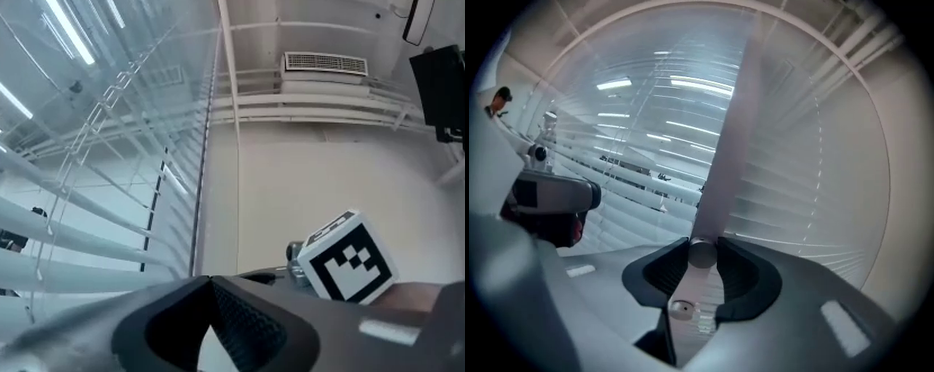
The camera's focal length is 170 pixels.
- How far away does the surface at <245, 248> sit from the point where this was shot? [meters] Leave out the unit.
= 1.60
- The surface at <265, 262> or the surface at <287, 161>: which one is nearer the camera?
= surface at <265, 262>
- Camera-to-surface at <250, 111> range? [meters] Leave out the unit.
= 1.84
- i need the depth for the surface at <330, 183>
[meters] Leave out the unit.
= 1.87
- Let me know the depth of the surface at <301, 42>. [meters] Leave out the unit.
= 1.72
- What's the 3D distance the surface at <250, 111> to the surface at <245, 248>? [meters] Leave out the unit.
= 1.46
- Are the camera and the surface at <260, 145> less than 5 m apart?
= Yes
